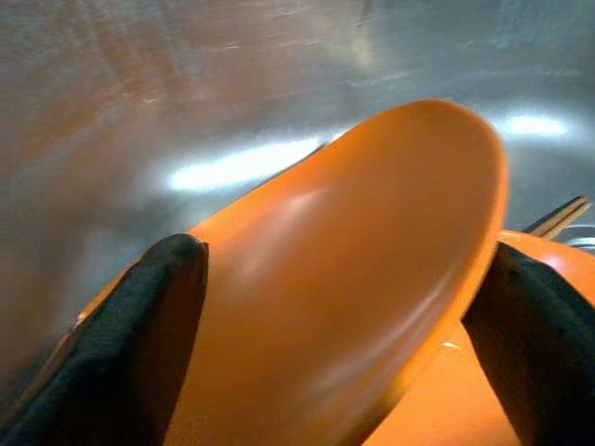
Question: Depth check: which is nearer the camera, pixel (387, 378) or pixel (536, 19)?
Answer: It's pixel (387, 378).

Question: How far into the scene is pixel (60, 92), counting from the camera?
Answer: It's 20.5 centimetres away.

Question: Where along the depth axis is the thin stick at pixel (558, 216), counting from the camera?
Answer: I'd say 28.4 centimetres.

